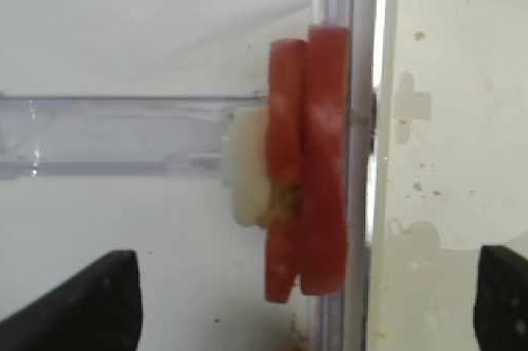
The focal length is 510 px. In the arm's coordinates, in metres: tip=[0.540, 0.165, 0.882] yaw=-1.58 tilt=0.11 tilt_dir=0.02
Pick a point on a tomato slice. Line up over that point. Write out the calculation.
Tomato slice: pixel (323, 229)
Where the gripper would land: (307, 224)
Error right in the picture: about 0.005 m
Error up in the picture: about -0.001 m
Picture right, in the arm's axes = (cos(yaw), sin(yaw)) = (cos(-1.58), sin(-1.58)) = (-0.009, -1.000)
Picture up, in the arm's axes = (-sin(yaw), cos(yaw)) = (1.000, -0.009)
Move = error right * picture right + error up * picture up = 0.005 * (-0.009, -1.000) + (-0.001) * (1.000, -0.009) = (-0.001, -0.005) m
Target = tip + move = (0.540, 0.165) + (-0.001, -0.005) = (0.539, 0.160) m
Distance to move = sqrt((-0.001)^2 + (-0.005)^2) = 0.005 m
Lined up before moving (within 0.02 m)? 0.005 < 0.02, so yes
